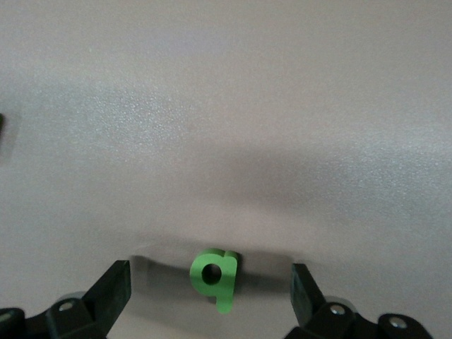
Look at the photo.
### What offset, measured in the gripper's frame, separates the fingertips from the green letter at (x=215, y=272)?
Right by 0.004 meters, then up by 0.009 meters, then back by 0.014 meters.

